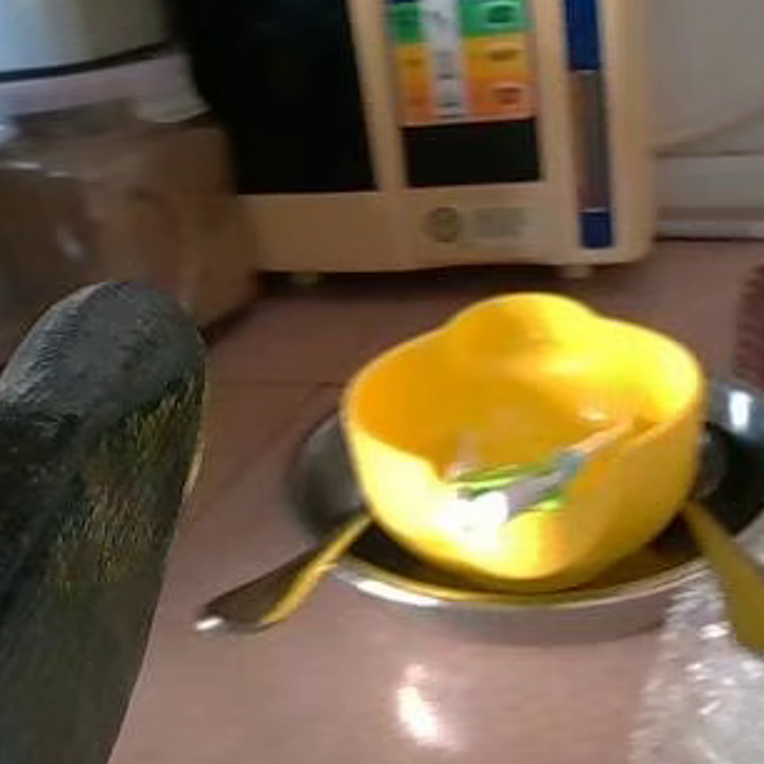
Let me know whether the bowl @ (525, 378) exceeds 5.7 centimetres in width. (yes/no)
yes
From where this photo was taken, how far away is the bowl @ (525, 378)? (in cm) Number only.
36.2
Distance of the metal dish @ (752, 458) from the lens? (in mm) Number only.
321
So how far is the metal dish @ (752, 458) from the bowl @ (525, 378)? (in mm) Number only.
84
